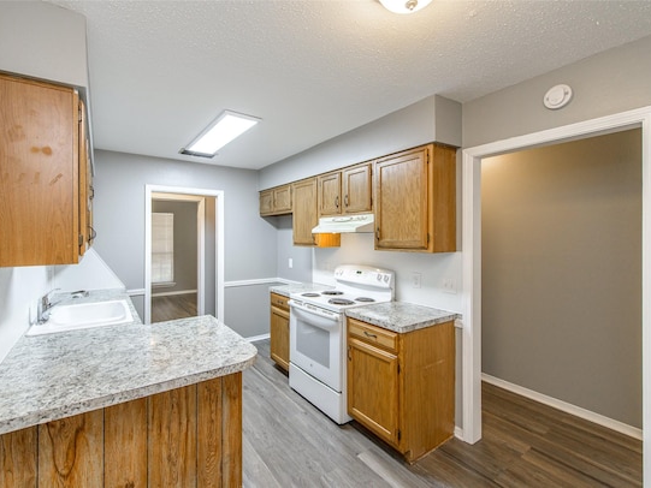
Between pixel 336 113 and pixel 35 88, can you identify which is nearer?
pixel 35 88

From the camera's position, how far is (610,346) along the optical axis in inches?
103

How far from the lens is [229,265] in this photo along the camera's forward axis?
13.8 ft

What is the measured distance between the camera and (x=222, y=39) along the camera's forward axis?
1.51 m

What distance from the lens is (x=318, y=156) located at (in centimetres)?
338

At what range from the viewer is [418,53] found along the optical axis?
1.73 m

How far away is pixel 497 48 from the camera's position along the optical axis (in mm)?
1729

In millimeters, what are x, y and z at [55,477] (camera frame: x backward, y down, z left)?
(-1033, 838, 968)

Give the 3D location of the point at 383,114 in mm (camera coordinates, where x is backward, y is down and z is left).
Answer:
(-2581, -1060, -458)

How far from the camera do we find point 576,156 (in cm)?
279

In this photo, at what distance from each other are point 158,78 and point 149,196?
2073 mm

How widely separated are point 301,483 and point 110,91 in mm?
2820

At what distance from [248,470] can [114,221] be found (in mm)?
2913

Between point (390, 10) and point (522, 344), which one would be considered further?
point (522, 344)

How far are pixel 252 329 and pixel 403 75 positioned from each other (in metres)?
3.69

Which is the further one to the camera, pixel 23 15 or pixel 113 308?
pixel 113 308

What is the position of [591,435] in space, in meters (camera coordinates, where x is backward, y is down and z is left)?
(-2.48, 1.43, -1.96)

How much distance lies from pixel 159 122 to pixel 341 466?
296cm

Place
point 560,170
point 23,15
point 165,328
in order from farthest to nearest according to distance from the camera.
point 560,170 → point 165,328 → point 23,15

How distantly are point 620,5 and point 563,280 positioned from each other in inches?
83.0

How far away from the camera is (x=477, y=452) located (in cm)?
225

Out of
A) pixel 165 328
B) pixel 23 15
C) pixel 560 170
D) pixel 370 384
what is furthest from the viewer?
pixel 560 170

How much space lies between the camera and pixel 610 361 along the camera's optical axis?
8.58 feet
